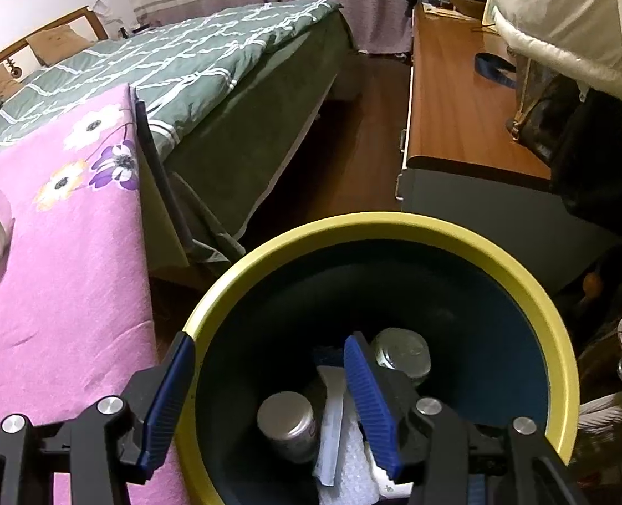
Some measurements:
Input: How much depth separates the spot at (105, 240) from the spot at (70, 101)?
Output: The range offset of the spot at (70, 101) beyond the spot at (105, 240) is 93.9 cm.
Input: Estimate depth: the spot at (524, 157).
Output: Seen from the camera, the spot at (524, 157) lies at a depth of 46.4 cm.
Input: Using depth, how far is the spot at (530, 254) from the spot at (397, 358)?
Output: The direct distance between the spot at (530, 254) and the spot at (397, 358) works out to 42.6 cm.
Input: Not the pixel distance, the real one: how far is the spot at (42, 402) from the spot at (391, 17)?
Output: Straight-line distance, the spot at (42, 402) to the spot at (391, 17): 284.3 cm.
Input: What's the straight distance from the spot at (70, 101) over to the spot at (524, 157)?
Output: The spot at (70, 101) and the spot at (524, 157) are 163.4 cm apart.
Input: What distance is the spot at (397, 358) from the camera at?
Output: In this image, the depth of the spot at (397, 358) is roughly 26.5 cm.
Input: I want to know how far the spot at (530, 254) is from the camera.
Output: Along the camera's viewing axis, the spot at (530, 254) is 52.4 cm out.
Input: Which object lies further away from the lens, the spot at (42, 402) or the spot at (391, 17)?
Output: Of the spot at (42, 402) and the spot at (391, 17), the camera is farther from the spot at (391, 17).
